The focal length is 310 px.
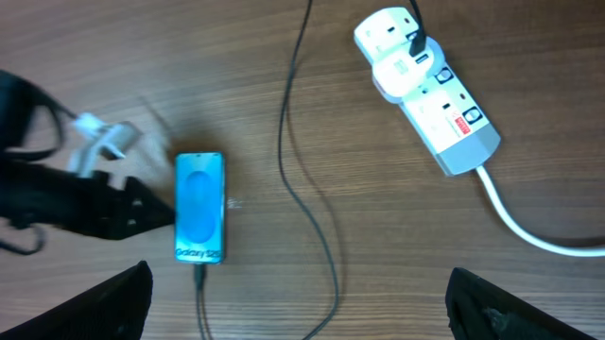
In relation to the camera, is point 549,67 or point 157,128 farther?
point 157,128

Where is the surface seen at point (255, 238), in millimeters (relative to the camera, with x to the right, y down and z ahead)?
(-56, 88, 391)

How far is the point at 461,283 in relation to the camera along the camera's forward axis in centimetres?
8.6

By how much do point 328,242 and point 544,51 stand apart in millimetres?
327

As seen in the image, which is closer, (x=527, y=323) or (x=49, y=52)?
(x=527, y=323)

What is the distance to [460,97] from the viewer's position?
334 mm

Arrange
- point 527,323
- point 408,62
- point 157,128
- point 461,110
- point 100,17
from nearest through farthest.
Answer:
point 527,323 → point 408,62 → point 461,110 → point 157,128 → point 100,17

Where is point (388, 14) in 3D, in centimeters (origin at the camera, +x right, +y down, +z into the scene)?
(10.3, -17.8, 35.1)

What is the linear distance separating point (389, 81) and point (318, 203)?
16.3 cm

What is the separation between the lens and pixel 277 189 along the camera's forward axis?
39.0 centimetres

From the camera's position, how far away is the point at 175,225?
16.05 inches

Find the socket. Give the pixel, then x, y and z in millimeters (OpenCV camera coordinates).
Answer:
[430, 90], at (144, -87, 337)

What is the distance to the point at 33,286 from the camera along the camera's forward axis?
454 mm

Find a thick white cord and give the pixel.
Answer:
[523, 233]

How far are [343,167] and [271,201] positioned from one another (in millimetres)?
100

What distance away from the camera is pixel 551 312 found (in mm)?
321

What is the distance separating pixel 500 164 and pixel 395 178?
0.12 metres

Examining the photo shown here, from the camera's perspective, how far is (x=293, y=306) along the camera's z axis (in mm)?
376

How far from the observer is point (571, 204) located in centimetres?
32.4
